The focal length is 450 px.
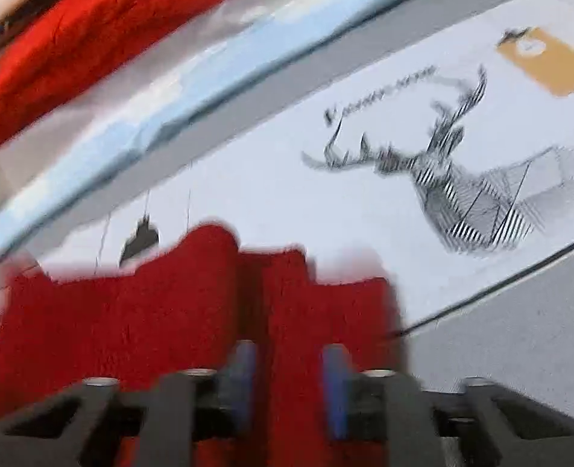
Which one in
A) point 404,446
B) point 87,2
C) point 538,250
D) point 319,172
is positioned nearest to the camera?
point 404,446

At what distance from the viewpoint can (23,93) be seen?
675mm

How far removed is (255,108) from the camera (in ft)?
1.718

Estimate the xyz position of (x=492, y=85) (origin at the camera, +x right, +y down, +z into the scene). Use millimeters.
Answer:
(175, -128, 344)

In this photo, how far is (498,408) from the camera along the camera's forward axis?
0.076m

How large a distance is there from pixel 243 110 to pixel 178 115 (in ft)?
0.379

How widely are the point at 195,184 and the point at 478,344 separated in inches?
13.72

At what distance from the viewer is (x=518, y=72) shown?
337 mm

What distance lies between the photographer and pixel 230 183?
1.457 feet

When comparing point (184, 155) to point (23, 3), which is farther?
point (23, 3)

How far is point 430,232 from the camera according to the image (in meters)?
0.285

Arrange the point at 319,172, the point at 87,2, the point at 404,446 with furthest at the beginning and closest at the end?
the point at 87,2, the point at 319,172, the point at 404,446

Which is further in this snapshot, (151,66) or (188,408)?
(151,66)

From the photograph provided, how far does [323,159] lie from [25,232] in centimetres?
55.0

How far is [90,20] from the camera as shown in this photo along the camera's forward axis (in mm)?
620

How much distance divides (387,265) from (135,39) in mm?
604

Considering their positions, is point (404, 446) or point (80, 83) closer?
point (404, 446)

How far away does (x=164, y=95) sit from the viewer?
67.3 centimetres

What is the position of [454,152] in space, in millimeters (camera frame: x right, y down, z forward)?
(125, -61, 318)

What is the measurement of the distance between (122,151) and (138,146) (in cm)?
3.3

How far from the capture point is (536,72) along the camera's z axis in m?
0.326

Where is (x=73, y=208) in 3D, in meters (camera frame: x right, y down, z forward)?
(-0.324, -0.040, 0.632)

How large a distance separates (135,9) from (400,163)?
53.1cm
